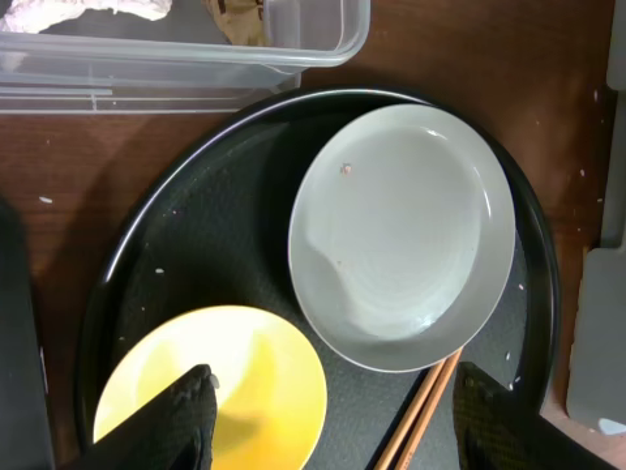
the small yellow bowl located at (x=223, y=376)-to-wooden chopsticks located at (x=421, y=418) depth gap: 5.8 cm
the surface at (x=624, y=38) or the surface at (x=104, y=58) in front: The surface at (x=104, y=58)
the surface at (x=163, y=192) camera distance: 24.4 cm
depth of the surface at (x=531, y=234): 35.2 cm
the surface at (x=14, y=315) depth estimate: 23.6 cm
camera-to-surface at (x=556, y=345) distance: 35.9 cm
